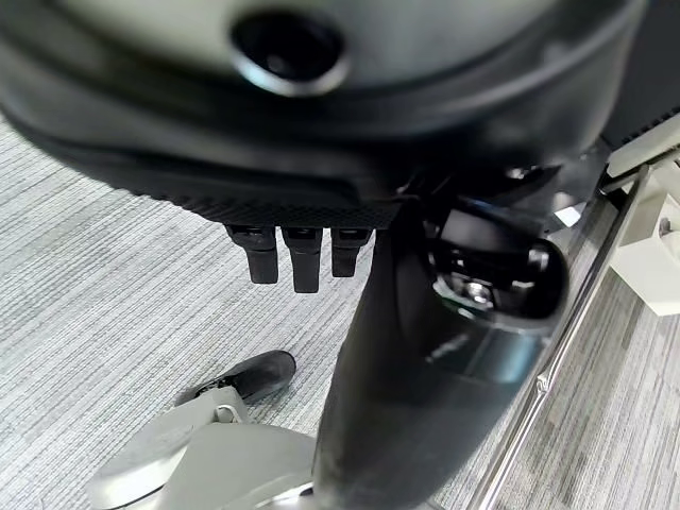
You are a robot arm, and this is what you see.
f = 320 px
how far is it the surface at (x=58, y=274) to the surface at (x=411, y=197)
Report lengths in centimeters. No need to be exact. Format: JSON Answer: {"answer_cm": 69}
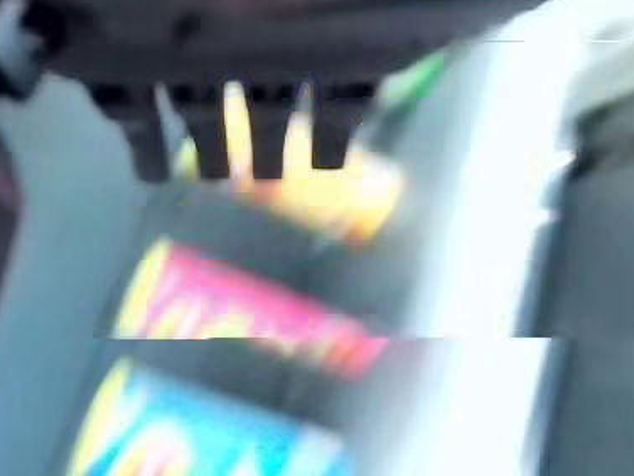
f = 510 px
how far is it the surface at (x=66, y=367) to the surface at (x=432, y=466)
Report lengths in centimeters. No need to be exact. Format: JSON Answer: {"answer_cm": 33}
